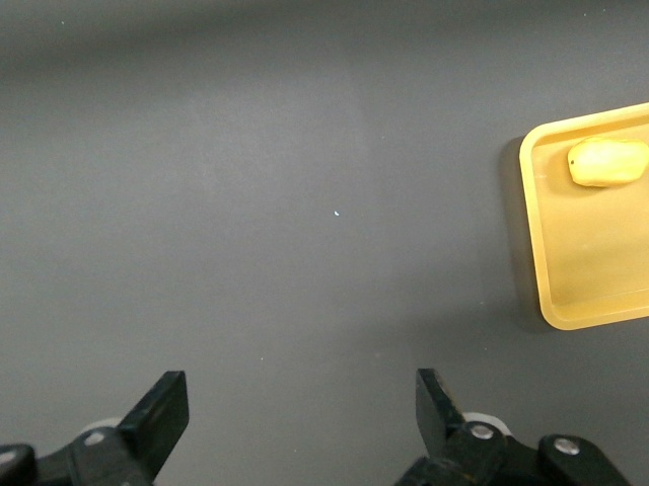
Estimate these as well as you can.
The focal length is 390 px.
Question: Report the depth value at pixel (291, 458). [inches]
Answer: 22.3 in.

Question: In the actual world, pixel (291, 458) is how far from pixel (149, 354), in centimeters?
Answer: 25.2 cm.

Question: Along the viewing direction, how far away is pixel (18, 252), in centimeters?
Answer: 53.9 cm.

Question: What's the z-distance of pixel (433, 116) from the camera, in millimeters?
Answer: 504 mm.

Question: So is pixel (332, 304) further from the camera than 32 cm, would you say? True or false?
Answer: True.

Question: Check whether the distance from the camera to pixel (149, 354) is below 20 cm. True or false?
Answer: False.

